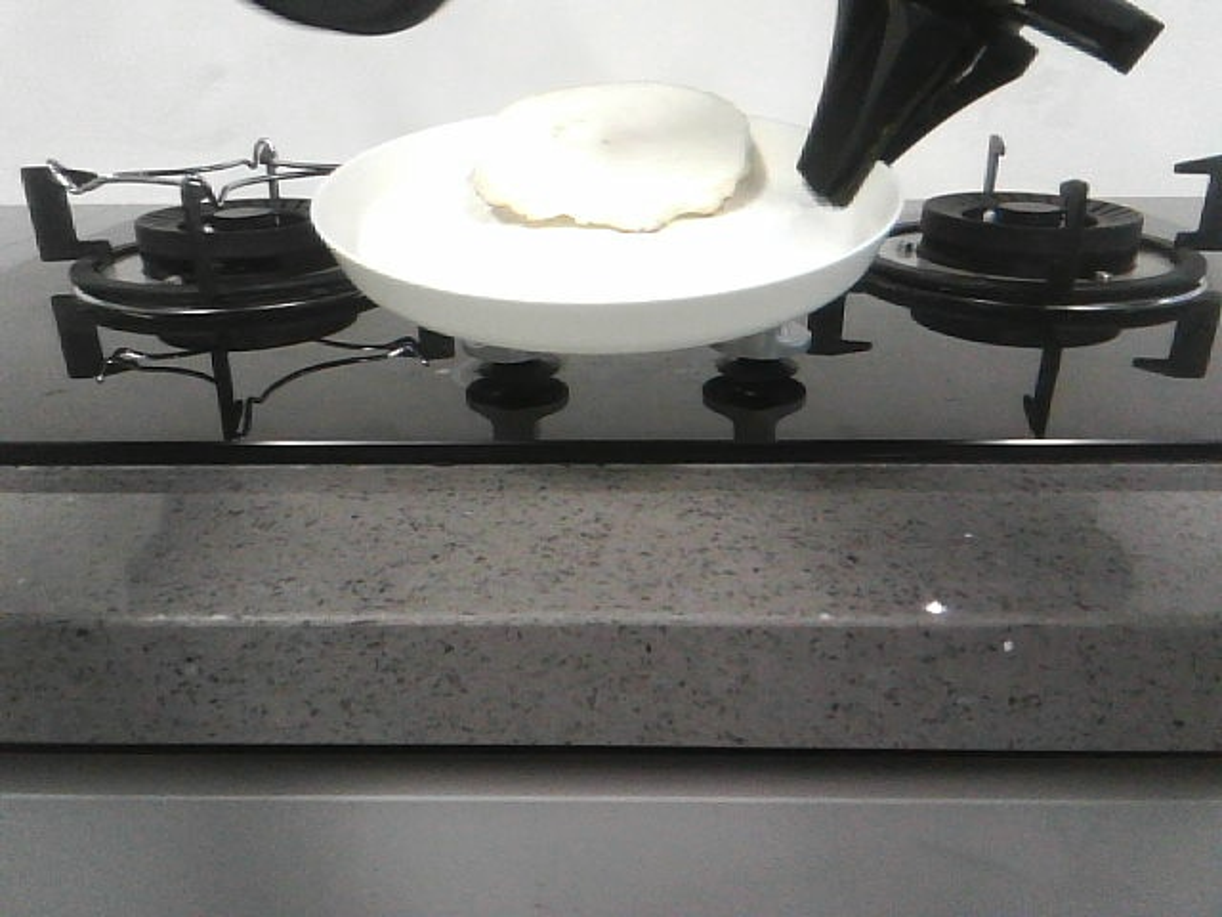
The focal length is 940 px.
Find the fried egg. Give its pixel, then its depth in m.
(592, 157), 0.328 m
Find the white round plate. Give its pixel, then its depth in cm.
(400, 209), 33.9 cm
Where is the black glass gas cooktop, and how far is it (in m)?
(909, 402), 0.486 m
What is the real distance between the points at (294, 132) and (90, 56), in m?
0.168
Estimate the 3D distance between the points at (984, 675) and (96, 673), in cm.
22.4
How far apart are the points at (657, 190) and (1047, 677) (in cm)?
19.0
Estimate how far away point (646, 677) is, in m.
0.237
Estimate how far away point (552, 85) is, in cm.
75.0
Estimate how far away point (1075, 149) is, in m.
0.764
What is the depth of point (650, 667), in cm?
23.6
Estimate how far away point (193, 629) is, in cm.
23.4
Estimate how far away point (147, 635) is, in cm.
23.4
